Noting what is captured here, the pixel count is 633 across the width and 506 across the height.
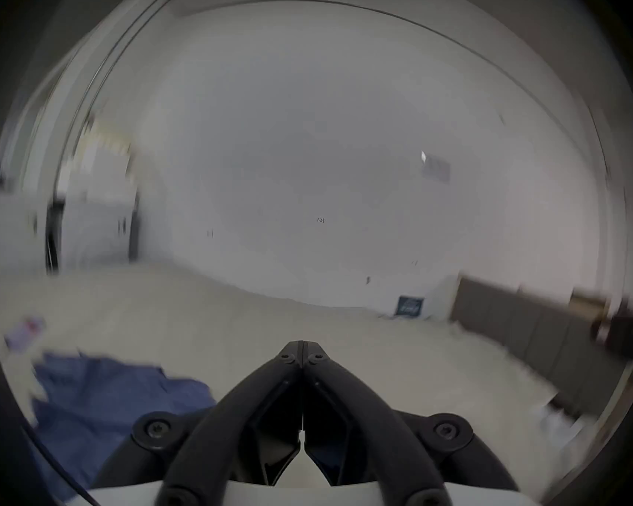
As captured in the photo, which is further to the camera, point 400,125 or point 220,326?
point 400,125

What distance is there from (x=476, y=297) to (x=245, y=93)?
1.885 m

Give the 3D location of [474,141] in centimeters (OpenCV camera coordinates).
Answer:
(121.0, -83.4, 114.8)

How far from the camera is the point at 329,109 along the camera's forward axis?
1.120 meters

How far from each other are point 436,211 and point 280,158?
1.015 m

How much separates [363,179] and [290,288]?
2.510ft

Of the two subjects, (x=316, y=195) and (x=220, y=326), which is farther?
(x=316, y=195)

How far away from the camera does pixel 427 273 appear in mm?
1214

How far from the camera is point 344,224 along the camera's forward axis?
1.182 m

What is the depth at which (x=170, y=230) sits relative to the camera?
1162 mm

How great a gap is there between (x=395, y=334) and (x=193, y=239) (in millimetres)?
1249

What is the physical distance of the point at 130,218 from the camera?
1.021m

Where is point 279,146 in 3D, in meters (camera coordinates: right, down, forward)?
(-0.215, -0.639, 1.138)

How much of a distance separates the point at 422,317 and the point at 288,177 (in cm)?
117.6

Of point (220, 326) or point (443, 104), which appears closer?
point (220, 326)

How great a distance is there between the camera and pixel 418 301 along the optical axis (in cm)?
122.3

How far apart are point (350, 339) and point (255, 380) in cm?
75.2

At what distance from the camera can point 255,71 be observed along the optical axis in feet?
3.524

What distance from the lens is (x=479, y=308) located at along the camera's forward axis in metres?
0.866

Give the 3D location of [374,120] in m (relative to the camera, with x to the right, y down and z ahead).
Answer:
(0.377, -0.834, 1.132)

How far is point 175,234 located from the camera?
116.5 cm
